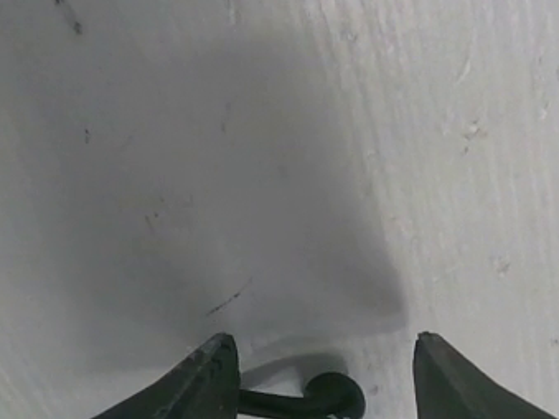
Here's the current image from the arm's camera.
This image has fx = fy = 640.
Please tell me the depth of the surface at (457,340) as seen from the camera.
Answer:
16.0 cm
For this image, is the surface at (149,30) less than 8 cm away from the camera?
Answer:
no
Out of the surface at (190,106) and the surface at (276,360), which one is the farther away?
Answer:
the surface at (276,360)
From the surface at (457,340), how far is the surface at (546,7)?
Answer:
8.1 cm
